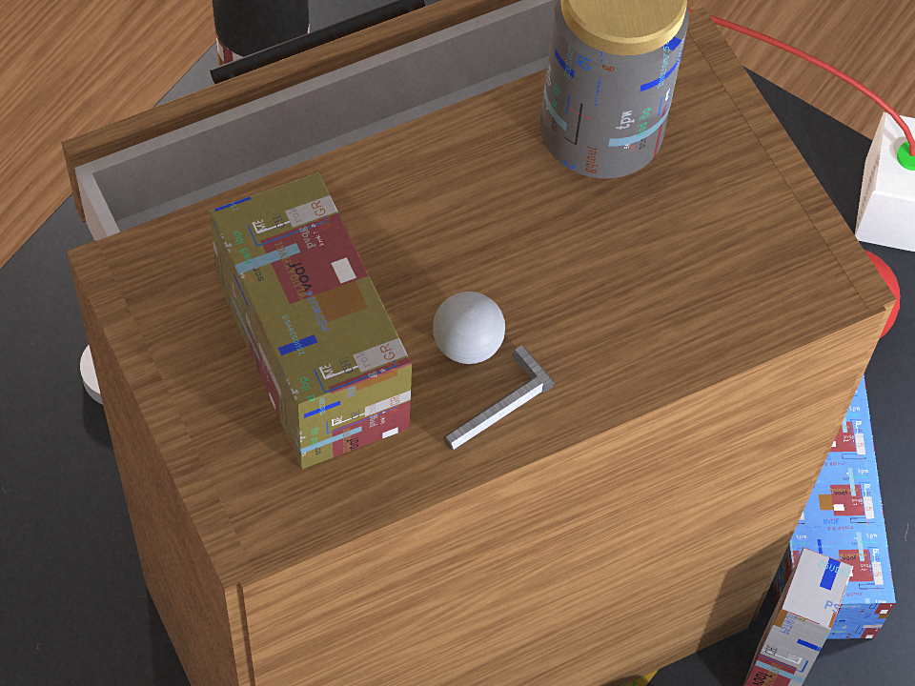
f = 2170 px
As far as I can tell, the ball at <469, 328> is 1.17 m from the camera.
As far as I can tell, the hex key at <506, 402> is 1.18 m from the camera.
As far as I can tell, the box at <312, 319> is 1.12 m from the camera.
As far as I can tell, point <873, 121> is 2.74 m from the camera.
As far as I can tell, point <885, 177> is 1.78 m from the camera.
As far as I can tell, point <432, 0> is 1.95 m from the camera.
